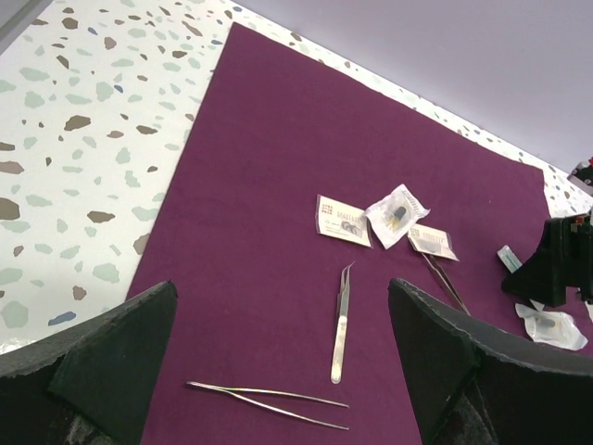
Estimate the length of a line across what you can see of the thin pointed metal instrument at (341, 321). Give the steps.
Real size ≈ 11.4 cm
Endpoints: (335, 383), (347, 266)
Size in the image = √((347 − 335)² + (383 − 266)²) = 118 px
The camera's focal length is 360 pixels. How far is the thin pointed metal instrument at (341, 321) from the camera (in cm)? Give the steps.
Depth = focal length × real size / size in the image = 360 × 11.4 / 118 = 34.8 cm
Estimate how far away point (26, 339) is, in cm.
23.1
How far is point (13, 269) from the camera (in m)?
0.247
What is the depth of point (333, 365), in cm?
31.3
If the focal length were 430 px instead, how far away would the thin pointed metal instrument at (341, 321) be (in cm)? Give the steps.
Depth = focal length × real size / size in the image = 430 × 11.4 / 118 = 41.5 cm
